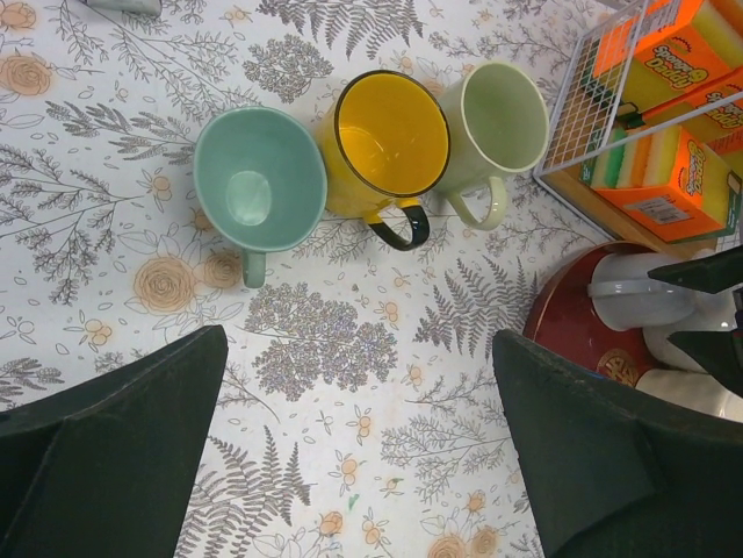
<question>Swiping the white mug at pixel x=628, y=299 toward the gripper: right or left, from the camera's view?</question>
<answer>Left</answer>
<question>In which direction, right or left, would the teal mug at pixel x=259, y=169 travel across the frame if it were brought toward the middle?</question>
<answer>Right</answer>
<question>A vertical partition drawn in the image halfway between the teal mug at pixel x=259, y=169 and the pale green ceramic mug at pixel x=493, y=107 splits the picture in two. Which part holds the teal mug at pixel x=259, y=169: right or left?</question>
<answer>Left</answer>
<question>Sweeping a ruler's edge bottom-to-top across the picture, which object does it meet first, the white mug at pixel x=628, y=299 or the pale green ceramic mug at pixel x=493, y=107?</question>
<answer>The white mug</answer>
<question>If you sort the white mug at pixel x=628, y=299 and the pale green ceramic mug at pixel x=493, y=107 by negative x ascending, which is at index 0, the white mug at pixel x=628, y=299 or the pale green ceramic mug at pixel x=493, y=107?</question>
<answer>The white mug</answer>
